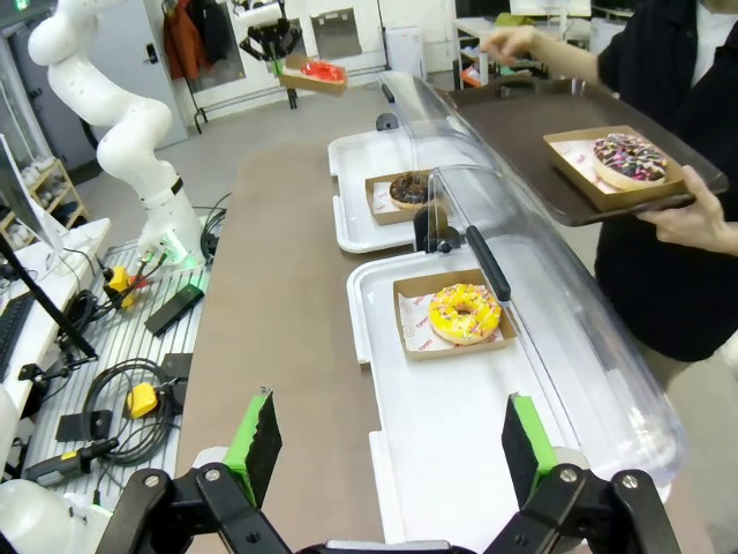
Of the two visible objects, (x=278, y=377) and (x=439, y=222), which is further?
(x=439, y=222)

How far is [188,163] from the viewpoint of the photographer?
3248 millimetres

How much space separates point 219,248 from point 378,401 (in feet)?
1.575

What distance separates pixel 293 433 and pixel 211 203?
8.145 ft

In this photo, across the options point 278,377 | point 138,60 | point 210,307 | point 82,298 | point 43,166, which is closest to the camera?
point 278,377

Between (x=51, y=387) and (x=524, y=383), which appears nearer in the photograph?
(x=524, y=383)

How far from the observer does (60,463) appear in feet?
1.888

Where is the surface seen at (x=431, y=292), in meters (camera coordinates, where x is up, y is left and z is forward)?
(-0.008, -0.088, 0.596)

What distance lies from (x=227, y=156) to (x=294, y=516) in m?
3.244

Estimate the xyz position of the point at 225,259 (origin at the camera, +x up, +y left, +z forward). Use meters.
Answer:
(0.053, 0.272, 0.754)

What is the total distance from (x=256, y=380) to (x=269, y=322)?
0.339 feet

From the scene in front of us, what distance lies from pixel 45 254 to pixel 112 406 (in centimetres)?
74.2

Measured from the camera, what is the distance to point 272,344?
0.589 m

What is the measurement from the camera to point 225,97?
385.0 cm

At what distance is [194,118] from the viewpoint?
378.5 centimetres

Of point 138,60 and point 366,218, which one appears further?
point 138,60

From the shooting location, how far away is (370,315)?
58.6 centimetres

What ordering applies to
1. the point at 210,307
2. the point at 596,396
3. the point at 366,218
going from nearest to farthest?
the point at 596,396 → the point at 210,307 → the point at 366,218

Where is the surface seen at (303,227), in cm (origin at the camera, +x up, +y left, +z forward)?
(11.2, 12.6, 78.2)

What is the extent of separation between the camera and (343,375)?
53.3 centimetres

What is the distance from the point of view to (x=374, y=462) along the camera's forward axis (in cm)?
41.5

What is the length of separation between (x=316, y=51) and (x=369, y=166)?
356.5 centimetres

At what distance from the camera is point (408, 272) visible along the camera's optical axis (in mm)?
625
